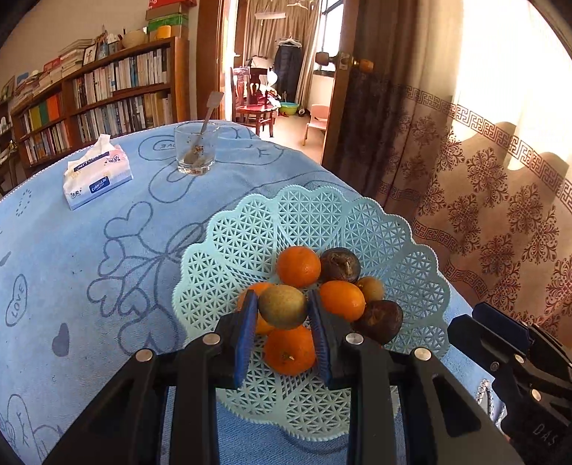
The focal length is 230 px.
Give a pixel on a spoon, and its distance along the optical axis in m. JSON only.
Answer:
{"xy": [195, 149], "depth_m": 0.313}

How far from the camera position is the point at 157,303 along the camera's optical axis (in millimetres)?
176

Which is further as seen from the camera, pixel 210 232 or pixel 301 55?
pixel 301 55

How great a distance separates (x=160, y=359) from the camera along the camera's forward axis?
0.068 m

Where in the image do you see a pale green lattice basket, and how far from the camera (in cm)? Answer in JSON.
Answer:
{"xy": [321, 223], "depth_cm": 23.2}

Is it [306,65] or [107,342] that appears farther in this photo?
[306,65]

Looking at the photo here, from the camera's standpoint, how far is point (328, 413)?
10.7cm

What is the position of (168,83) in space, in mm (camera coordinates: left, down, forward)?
(590, -763, 857)

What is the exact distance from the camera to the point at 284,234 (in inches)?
8.98

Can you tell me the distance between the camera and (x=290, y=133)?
2967 mm

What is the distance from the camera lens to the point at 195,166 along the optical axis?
33.6 cm

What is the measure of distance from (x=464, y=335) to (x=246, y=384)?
0.135 metres

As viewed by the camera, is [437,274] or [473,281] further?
[473,281]

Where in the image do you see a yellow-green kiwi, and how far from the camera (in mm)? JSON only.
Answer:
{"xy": [282, 306], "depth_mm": 114}

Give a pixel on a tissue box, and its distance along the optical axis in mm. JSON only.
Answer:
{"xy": [97, 175], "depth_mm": 257}

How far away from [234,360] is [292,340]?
0.077 m

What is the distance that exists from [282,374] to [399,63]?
1.047 metres

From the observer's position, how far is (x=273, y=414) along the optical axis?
10.0cm

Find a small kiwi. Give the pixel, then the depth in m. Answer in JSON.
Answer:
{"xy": [369, 287], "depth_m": 0.183}

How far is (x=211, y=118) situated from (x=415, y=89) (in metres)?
1.124

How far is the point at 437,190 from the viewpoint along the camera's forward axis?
0.554m

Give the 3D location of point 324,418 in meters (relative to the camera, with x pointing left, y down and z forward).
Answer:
(-0.024, 0.112, 0.102)
